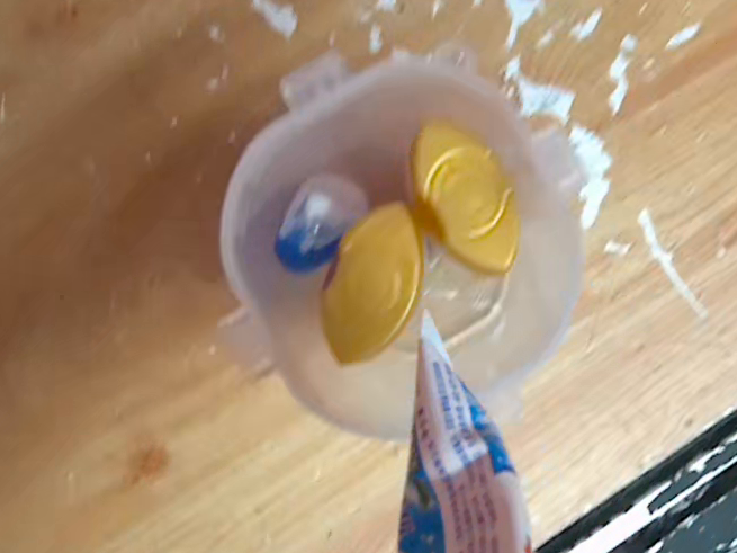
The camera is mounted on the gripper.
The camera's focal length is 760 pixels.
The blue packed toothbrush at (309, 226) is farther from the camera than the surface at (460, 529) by 4.1 inches.
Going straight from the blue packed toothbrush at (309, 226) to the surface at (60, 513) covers 7.5 inches.
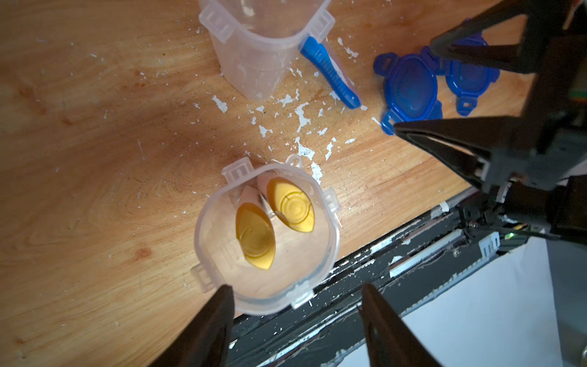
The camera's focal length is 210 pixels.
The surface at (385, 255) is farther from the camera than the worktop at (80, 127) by 4.1 inches.
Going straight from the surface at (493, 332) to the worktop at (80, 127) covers 26.5 inches.
